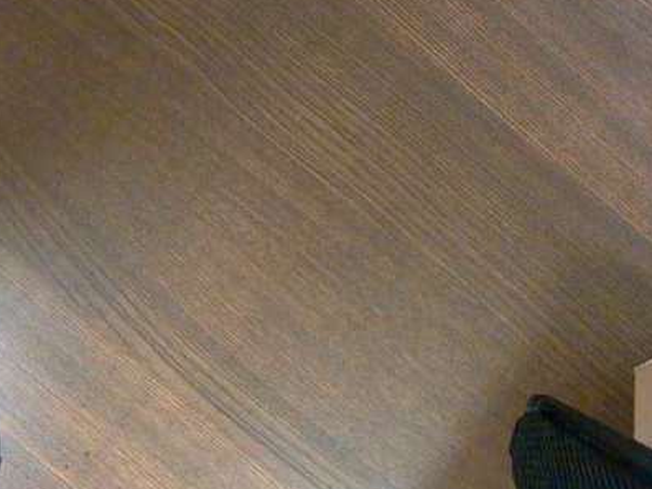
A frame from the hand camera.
- Depth to the point at [41, 420], please. Use a full sentence.
- Measured from the camera, the point at [41, 420] is 0.348 m away.
- What distance separates the point at [313, 15] from the camera? Use a full sentence.
- The point at [313, 15] has a depth from the camera of 0.354 m.
- depth from camera for the point at [260, 316]
Use a full sentence.
- The distance between the lens and the point at [260, 316] is 0.357 m.
- So how far away from us is the point at [206, 218] in this picture? Use a full sentence.
- Measured from the camera, the point at [206, 218] is 0.352 m away.
